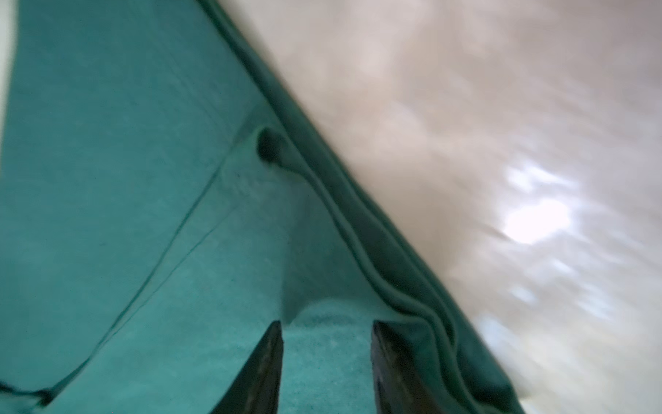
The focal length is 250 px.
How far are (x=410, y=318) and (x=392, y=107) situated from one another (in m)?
0.06

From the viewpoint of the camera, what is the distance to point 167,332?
129 millimetres

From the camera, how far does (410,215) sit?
3.06 inches

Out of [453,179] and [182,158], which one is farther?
[182,158]

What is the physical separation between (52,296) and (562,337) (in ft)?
0.78

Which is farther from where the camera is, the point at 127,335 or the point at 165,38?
the point at 127,335

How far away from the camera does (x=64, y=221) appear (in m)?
0.12

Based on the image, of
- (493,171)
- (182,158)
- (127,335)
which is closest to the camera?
(493,171)

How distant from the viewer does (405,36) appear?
0.200ft

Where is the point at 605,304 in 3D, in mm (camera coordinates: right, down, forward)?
(76, 25, 70)

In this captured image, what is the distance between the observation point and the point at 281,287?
0.340 feet

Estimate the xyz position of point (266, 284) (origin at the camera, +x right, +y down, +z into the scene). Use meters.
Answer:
(-0.028, 0.031, 0.105)

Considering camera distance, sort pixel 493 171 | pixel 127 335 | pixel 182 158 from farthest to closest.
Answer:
pixel 127 335, pixel 182 158, pixel 493 171

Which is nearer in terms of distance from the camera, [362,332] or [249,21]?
[249,21]

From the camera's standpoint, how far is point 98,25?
0.08 m

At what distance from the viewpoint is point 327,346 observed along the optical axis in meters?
0.10

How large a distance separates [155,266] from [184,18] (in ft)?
0.32

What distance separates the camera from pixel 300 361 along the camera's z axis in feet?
0.36

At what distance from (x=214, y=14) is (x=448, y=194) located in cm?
8.6

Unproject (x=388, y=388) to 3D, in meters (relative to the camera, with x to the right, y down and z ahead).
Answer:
(0.018, 0.053, 0.078)

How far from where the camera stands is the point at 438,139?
6.7 cm

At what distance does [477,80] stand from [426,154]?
20 mm
